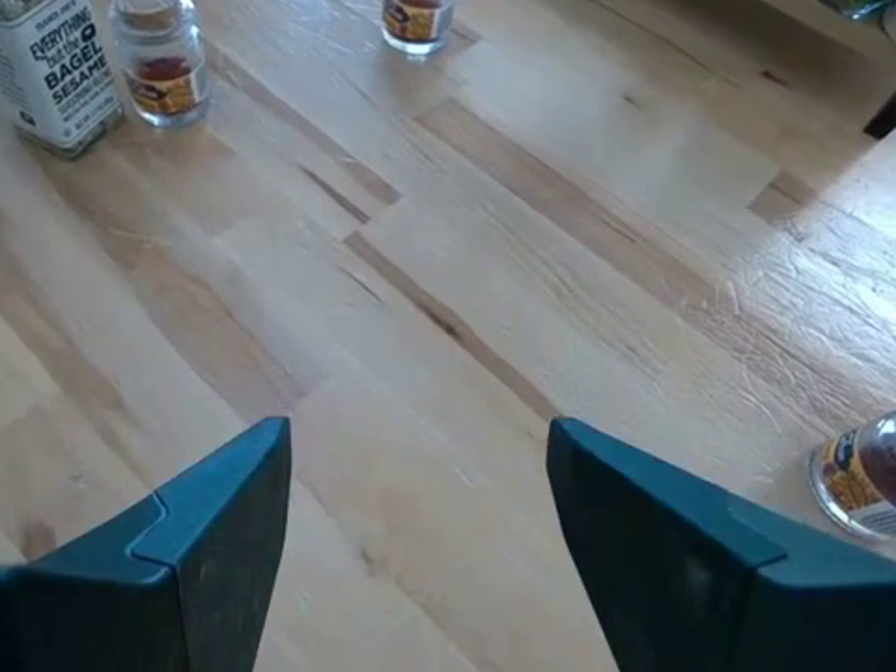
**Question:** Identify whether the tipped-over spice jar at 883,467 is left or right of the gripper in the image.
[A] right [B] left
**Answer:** A

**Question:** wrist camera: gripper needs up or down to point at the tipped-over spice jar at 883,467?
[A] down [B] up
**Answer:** A

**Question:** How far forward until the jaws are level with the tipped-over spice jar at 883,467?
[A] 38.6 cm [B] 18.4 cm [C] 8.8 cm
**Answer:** C

